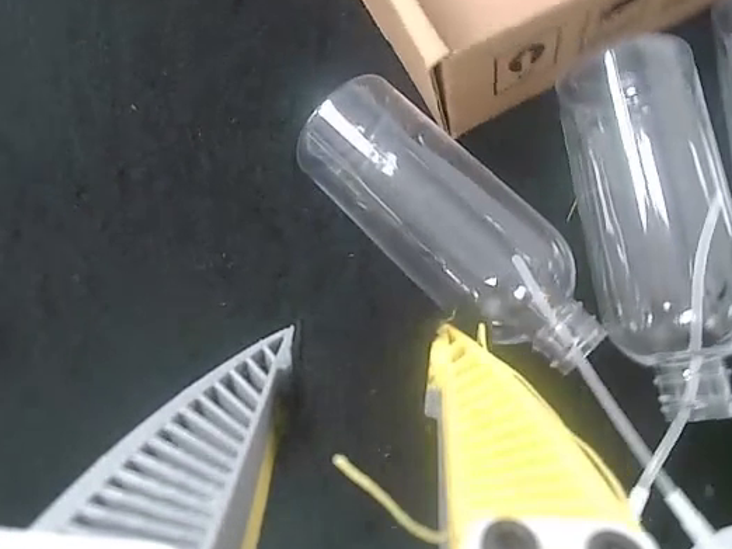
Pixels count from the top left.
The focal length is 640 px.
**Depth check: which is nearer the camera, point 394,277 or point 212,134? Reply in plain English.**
Point 394,277 is the nearer one.

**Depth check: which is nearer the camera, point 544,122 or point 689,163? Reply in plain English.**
Point 689,163 is the nearer one.

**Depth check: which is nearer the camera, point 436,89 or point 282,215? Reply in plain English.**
Point 436,89 is the nearer one.

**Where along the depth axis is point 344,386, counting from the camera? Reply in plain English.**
It's about 23.3 centimeters away.

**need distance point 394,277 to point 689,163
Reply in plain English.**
10.5 centimeters

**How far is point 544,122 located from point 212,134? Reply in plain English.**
Close to 14.3 centimeters.

